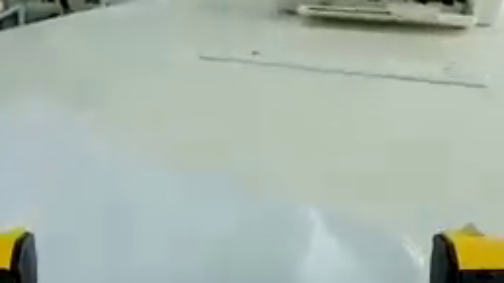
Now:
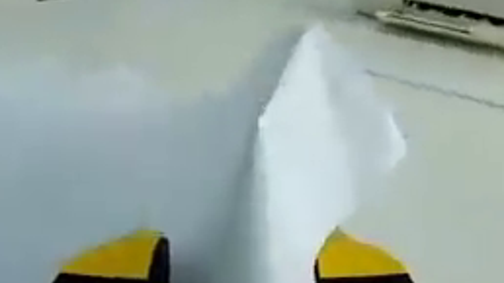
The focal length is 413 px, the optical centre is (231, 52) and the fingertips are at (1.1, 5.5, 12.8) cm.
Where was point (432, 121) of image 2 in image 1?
[363, 106]
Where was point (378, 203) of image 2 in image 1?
[302, 194]
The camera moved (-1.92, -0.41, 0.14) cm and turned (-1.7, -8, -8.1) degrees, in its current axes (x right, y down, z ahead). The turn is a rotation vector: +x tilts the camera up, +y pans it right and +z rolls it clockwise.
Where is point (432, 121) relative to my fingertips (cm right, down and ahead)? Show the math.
In image 1: (363, 106)
Lens distortion: too large to triangulate
Estimated depth ≈ 26.7 cm
Right of the camera ≈ 14.3 cm
Down from the camera ≈ 4.9 cm
Offset = (right, down, depth) − fingertips = (14.3, 4.9, 26.7) − (1.1, 5.5, 12.8) = (13.2, -0.6, 13.9) cm
Between the fingers? no
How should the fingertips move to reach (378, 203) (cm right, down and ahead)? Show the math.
In image 1: (302, 194)
Lens distortion: too large to triangulate
Estimated depth ≈ 17.4 cm
Right of the camera ≈ 6.8 cm
Down from the camera ≈ 7.0 cm
Offset = (right, down, depth) − fingertips = (6.8, 7.0, 17.4) − (1.1, 5.5, 12.8) = (5.7, 1.5, 4.6) cm
Between the fingers? no
